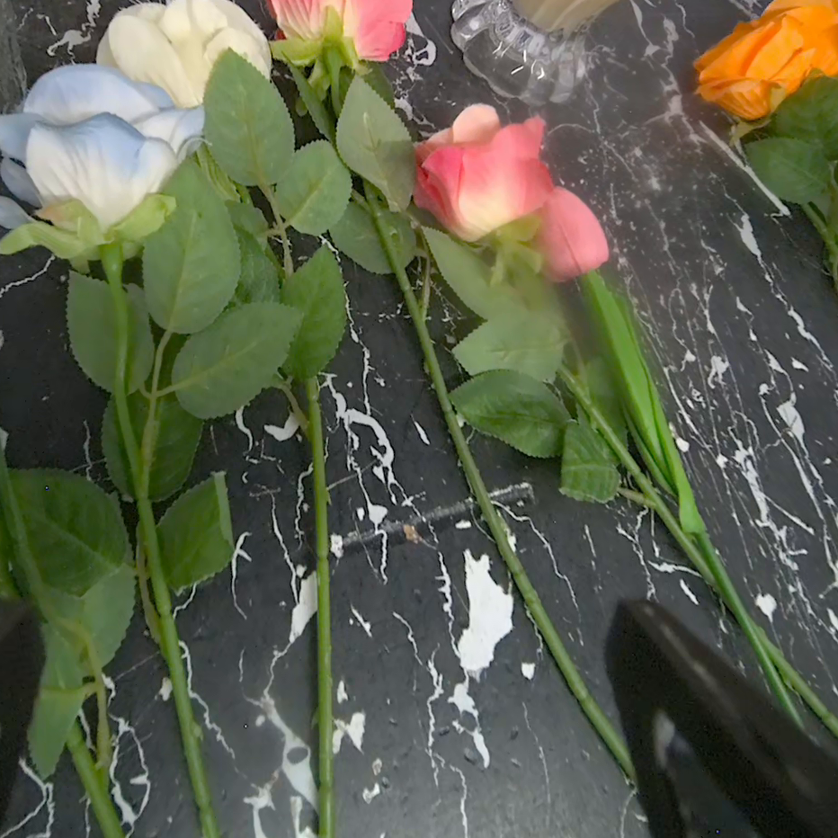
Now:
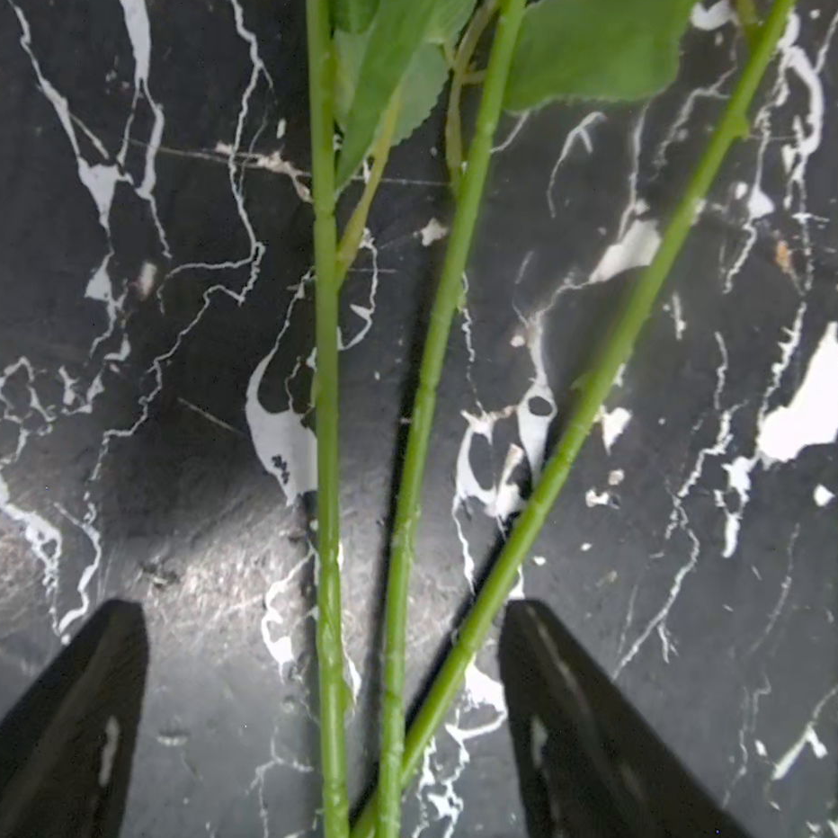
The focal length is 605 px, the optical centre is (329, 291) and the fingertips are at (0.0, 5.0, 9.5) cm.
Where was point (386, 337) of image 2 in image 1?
[164, 785]
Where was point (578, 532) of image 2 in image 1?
[371, 830]
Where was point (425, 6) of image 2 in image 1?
[97, 561]
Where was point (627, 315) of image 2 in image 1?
[321, 651]
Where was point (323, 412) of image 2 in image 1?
out of view
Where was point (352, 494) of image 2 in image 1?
out of view
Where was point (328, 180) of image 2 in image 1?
[71, 719]
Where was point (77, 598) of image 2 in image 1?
out of view
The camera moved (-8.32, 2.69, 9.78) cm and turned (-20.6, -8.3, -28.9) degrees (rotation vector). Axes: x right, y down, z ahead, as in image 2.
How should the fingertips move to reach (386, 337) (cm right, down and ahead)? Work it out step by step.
In image 1: (164, 785)
Lens distortion: small
Without the rotation = (164, 785) rotated by (20.6, 8.3, 28.9) degrees = (145, 403)
Shift in x = 145 - 386 = -241 px
Pixels from centre = 145 - 329 = -184 px
Depth = (focal length * move right - pixels from centre * move ahead) / shift = (605 * (-8.32) - (-184) * 9.78) / (-241) = (-5033.6 - (-1799.52)) / (-241) = -3234.08 / (-241) = 13.4 cm
Right of the camera = (x - centre x) * depth / focal length = (386 - 329) * 13.4 / 605 = 1.3 cm
Down from the camera = (y - centre y) * depth / focal length = (337 - 291) * 13.4 / 605 = 1.0 cm
Offset = (right, down, depth) - fingertips = (1.3, 1.0, 13.4) - (0.0, 5.0, 9.5) = (1.3, -4.0, 3.9) cm
Would closing now pinch that exact spot? no
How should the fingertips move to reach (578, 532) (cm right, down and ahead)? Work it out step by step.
In image 1: (371, 830)
Lens distortion: small
Without the rotation = (371, 830) rotated by (20.6, 8.3, 28.9) degrees = (274, 513)
Shift in x = 274 - 578 = -304 px
Pixels from centre = 274 - 329 = -55 px
Depth = (focal length * move right - pixels from centre * move ahead) / shift = (605 * (-8.32) - (-55) * 9.78) / (-304) = (-5033.6 - (-537.9)) / (-304) = -4495.7 / (-304) = 14.8 cm
Right of the camera ≈ 6.1 cm
Down from the camera ≈ 5.6 cm
Offset = (right, down, depth) - fingertips = (6.1, 5.6, 14.8) - (0.0, 5.0, 9.5) = (6.1, 0.6, 5.3) cm
Would closing now pinch that exact spot? no
